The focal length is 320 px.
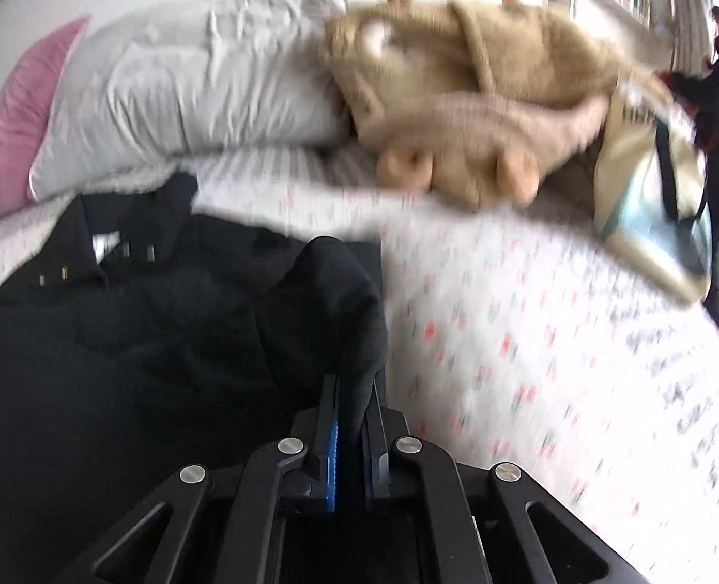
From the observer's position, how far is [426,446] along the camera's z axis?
80mm

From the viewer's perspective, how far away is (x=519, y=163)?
0.388 metres

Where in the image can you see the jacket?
(338, 290)

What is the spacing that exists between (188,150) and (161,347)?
1.791ft

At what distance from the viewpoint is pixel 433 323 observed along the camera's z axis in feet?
0.920

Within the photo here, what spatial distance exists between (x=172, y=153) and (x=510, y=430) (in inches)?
29.95

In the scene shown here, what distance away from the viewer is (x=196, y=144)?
1.896 ft

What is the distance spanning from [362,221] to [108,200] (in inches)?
16.58

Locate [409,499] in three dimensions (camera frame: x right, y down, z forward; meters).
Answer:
(0.013, 0.052, 0.068)

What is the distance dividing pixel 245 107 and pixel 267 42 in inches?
6.80

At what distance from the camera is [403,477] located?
73 millimetres

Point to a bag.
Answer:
(659, 208)

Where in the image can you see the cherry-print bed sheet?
(530, 352)

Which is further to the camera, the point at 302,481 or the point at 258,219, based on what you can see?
the point at 258,219

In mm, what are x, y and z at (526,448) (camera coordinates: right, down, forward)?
(126, 116, 194)

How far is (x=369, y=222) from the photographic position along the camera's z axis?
39.7cm

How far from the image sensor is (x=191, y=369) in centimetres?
21.9

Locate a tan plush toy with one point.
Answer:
(478, 94)

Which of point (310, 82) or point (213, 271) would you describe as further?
point (310, 82)

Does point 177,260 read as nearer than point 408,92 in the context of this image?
Yes

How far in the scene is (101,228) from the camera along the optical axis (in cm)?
36.0
